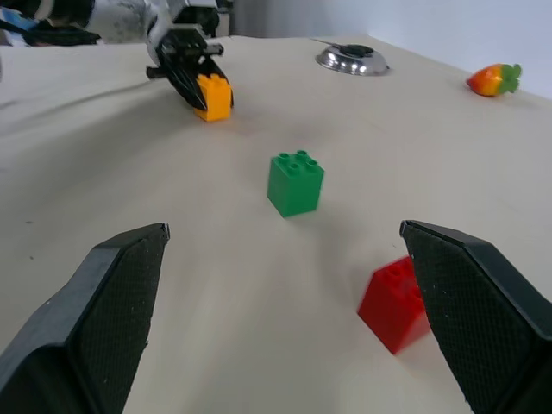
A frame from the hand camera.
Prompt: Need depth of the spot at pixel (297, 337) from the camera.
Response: 18.1 centimeters

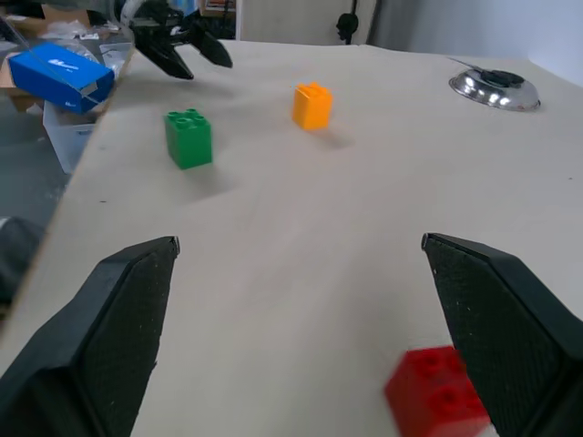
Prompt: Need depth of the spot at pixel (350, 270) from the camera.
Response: 24.0 centimeters

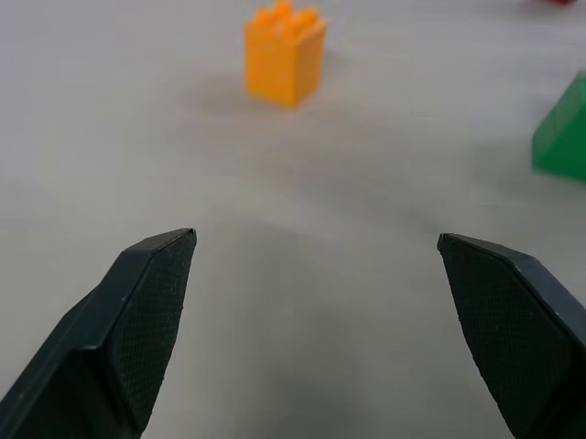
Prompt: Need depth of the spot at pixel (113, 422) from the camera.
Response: 6.2 centimeters

